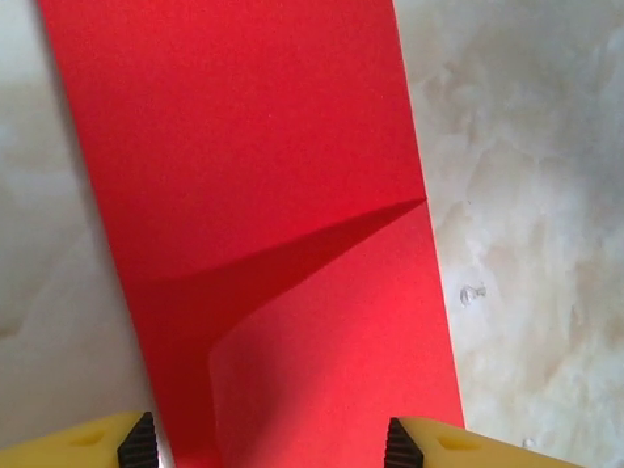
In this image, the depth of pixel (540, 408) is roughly 207 millimetres.
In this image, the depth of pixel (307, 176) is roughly 131 millimetres.
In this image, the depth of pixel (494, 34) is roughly 185 millimetres.
